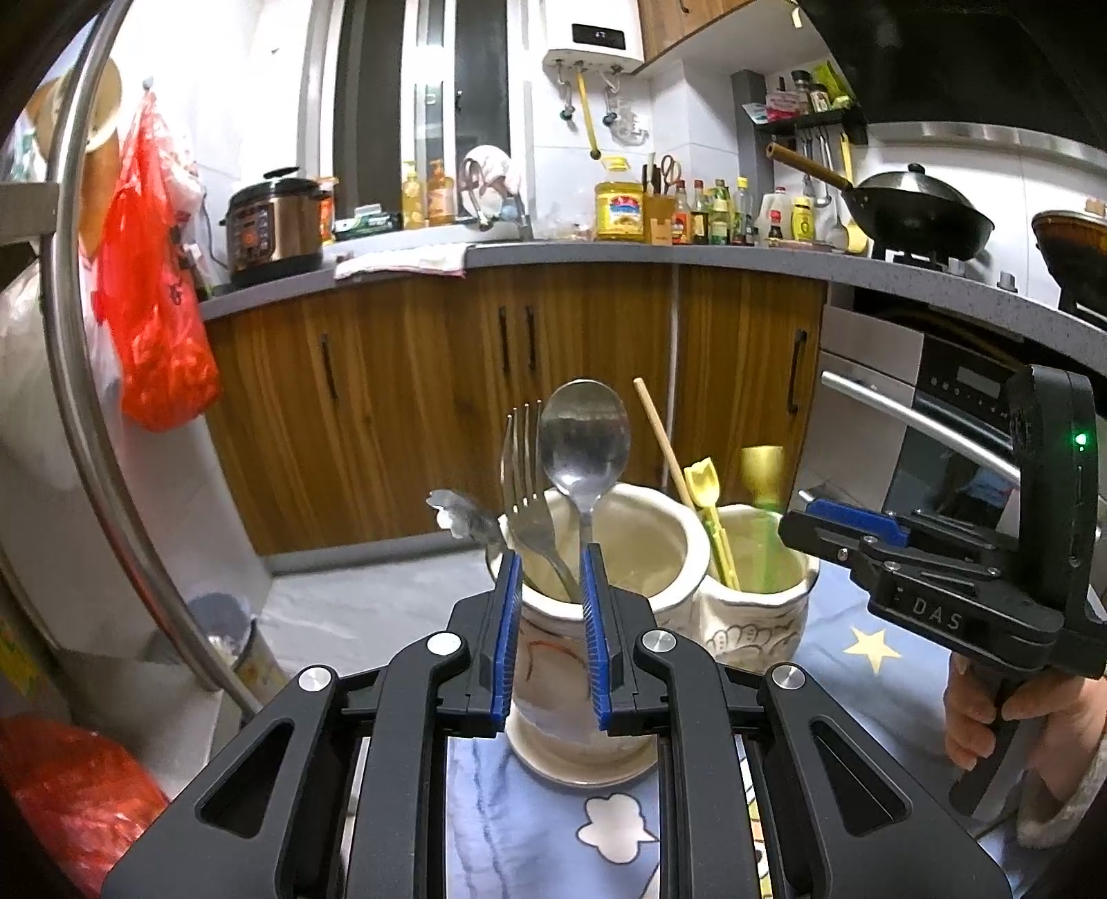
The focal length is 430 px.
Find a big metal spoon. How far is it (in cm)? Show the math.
Position in the image: (586, 426)
Opposite edges: (542, 464), (625, 464)
Apparent size = 625 - 542 = 83 px
Real size ~ 3.4 cm
Distance = focal length * real size / apparent size = 430 * 3.4 / 83 = 17.6 cm
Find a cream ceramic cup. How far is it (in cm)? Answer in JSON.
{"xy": [655, 548], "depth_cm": 18.1}
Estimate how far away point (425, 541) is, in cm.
110.7
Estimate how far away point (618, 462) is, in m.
0.174
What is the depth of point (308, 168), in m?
1.109
